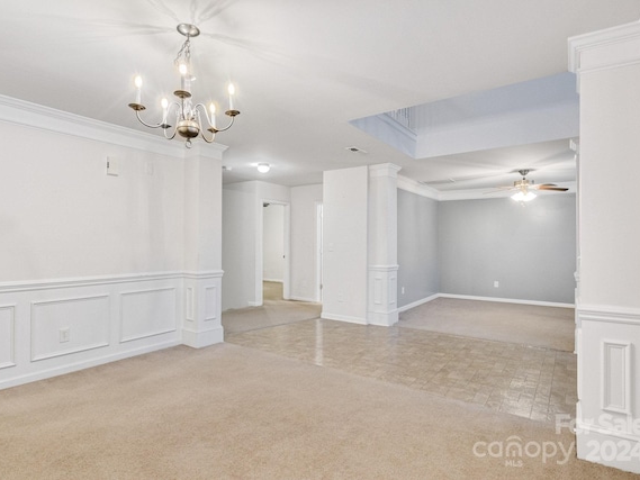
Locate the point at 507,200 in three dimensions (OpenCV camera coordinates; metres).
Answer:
(3.97, -0.83, 7.79)

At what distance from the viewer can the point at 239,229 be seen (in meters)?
7.24

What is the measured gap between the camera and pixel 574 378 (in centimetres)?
342

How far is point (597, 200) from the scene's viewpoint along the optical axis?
2.11 metres

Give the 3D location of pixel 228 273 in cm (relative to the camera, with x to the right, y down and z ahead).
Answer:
(-180, 67, 712)

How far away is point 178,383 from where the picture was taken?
10.4 ft

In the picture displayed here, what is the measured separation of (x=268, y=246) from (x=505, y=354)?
26.9 feet

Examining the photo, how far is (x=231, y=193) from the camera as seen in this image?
7338 millimetres

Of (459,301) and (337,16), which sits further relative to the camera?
(459,301)

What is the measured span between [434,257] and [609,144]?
20.9ft

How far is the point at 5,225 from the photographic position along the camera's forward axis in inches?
119

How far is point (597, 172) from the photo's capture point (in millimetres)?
2113

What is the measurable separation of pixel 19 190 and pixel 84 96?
40.3 inches

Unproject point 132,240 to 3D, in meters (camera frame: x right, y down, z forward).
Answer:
(-2.05, 0.00, 3.92)

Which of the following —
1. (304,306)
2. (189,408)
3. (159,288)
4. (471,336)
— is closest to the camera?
(189,408)

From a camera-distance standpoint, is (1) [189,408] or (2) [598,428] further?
(1) [189,408]

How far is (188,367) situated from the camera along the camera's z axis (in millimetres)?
3595

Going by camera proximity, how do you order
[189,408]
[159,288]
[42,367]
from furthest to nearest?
[159,288], [42,367], [189,408]

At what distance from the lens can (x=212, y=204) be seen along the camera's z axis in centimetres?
445

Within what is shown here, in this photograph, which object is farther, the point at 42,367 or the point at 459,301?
the point at 459,301

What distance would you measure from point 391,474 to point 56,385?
115 inches

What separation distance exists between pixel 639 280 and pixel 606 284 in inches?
5.6

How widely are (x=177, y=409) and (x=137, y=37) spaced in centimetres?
252
